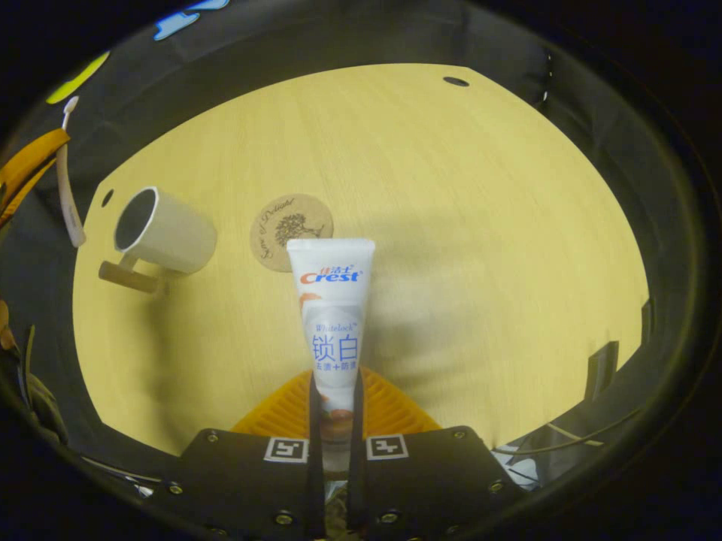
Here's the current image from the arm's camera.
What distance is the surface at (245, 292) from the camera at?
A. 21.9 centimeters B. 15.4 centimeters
A.

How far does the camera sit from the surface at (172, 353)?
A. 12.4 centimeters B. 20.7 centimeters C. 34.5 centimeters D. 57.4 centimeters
B.

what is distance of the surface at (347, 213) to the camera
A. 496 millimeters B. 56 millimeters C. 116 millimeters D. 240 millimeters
D.

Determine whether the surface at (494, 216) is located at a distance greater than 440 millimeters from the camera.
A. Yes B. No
B.

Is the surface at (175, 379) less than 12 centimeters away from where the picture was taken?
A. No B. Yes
A.

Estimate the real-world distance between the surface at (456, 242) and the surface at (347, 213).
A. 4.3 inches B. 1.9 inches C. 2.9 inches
A.

